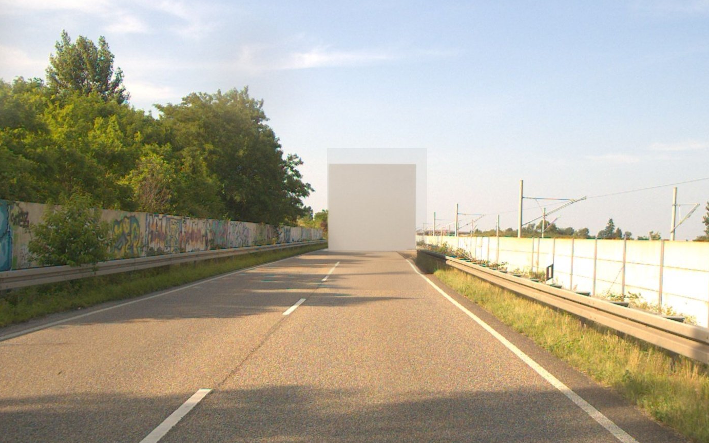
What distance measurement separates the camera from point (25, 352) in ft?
35.2

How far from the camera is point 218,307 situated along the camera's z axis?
1742 centimetres

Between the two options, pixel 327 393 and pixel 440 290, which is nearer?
pixel 327 393

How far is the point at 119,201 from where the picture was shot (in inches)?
1206

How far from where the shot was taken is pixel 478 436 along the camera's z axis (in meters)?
6.34

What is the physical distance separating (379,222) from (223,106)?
1233 inches

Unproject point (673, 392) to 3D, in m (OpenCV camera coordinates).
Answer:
(2.98, 1.52, 7.60)

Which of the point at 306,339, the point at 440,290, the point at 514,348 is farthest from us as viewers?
the point at 440,290

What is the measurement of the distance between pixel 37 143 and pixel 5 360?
1664cm

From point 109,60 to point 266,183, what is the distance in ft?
51.7

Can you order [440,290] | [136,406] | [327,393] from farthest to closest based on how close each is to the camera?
[440,290]
[327,393]
[136,406]

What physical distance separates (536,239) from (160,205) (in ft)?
104

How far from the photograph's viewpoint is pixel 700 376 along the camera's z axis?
8.54 m

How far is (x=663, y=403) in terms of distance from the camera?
7.04 meters

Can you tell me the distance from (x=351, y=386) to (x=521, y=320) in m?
6.46

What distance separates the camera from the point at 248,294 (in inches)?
835

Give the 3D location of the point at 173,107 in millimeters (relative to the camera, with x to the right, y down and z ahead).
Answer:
(-12636, -7598, 58622)

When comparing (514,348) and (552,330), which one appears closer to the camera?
(514,348)

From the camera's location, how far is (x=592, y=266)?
43.6 metres

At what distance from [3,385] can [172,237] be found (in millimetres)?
28264

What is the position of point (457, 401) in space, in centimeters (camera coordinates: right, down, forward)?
(96, 160, 764)

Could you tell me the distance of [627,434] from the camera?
6421 millimetres

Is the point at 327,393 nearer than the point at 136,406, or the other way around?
the point at 136,406
